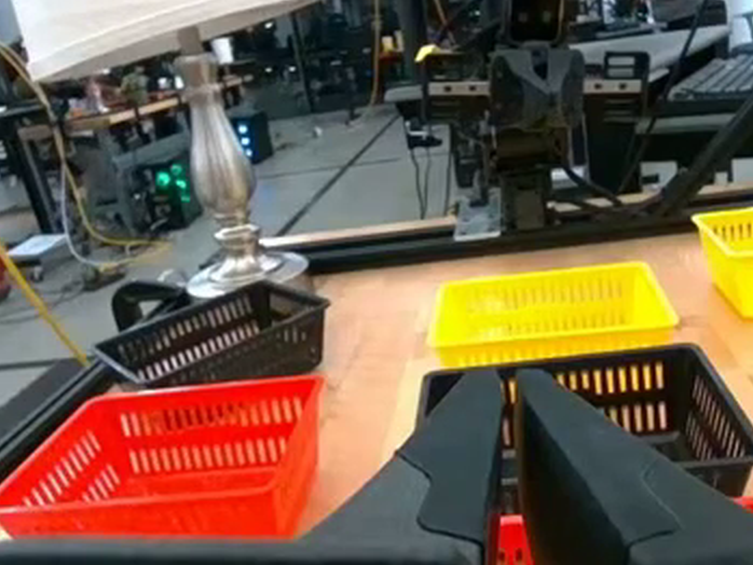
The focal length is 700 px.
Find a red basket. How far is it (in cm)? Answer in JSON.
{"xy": [184, 462], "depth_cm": 43.1}
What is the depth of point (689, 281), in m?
0.611
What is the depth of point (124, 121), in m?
4.260
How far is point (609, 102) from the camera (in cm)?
58.3
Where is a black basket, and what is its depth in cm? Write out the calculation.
Pixel: (247, 352)
Endpoints: (97, 346), (323, 324)
Size in pixels = √((323 − 97)² + (346 − 324)²) = 227 px
Actual size ≈ 17.0 cm
Distance from the camera = focal length × actual size / size in pixels = 700 × 17.0 / 227 = 52.4 cm
